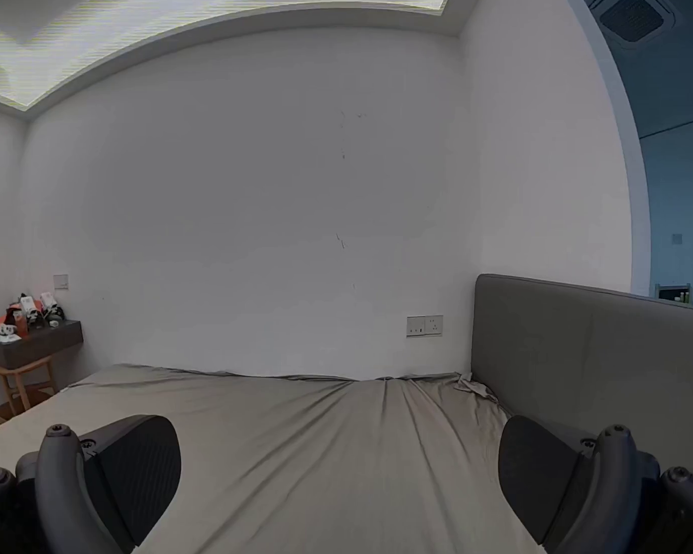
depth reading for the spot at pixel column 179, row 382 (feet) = 3.8
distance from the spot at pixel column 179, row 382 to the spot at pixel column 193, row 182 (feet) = 3.2
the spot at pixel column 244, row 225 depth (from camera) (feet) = 4.1
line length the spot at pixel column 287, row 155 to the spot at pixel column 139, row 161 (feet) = 2.8
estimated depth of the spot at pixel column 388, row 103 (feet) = 4.0
